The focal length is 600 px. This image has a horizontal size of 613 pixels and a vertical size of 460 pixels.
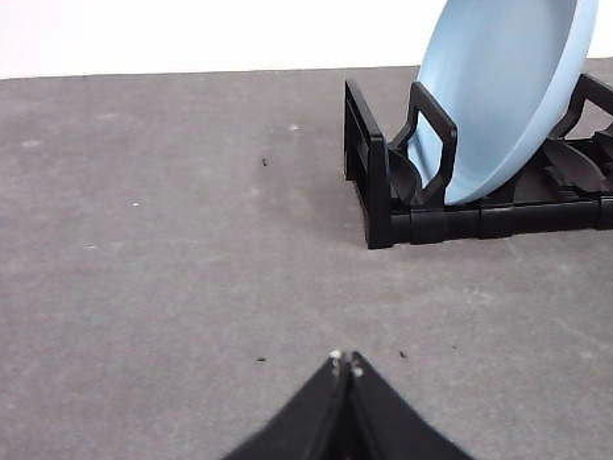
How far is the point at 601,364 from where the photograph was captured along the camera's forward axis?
0.957 ft

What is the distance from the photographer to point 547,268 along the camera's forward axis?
0.37 metres

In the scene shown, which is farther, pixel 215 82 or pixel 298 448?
pixel 215 82

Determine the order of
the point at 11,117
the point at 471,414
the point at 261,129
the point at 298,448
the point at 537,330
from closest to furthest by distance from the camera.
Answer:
the point at 298,448 < the point at 471,414 < the point at 537,330 < the point at 261,129 < the point at 11,117

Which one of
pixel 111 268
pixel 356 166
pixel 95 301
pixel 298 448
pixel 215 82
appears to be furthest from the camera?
pixel 215 82

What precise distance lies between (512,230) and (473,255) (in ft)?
0.12

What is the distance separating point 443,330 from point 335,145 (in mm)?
262

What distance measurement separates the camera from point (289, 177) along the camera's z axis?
48.7cm

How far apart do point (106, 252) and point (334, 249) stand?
147mm

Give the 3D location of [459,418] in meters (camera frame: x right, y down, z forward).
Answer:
(0.070, 0.086, 0.267)

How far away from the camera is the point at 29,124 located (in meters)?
0.60

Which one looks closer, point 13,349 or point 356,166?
point 13,349

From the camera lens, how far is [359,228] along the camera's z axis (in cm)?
41.4

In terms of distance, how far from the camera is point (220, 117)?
603 millimetres

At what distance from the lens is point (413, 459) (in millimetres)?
83

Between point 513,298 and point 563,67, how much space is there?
129 mm

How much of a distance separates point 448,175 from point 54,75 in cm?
54.1

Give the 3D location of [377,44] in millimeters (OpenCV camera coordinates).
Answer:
(88, -229, 742)

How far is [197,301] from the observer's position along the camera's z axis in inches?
13.71

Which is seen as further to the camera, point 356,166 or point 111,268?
point 356,166

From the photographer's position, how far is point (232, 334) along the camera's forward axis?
322 mm

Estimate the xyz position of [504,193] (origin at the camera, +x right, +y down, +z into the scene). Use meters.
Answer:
(0.131, -0.025, 0.391)

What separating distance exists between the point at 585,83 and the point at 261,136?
28.0 cm
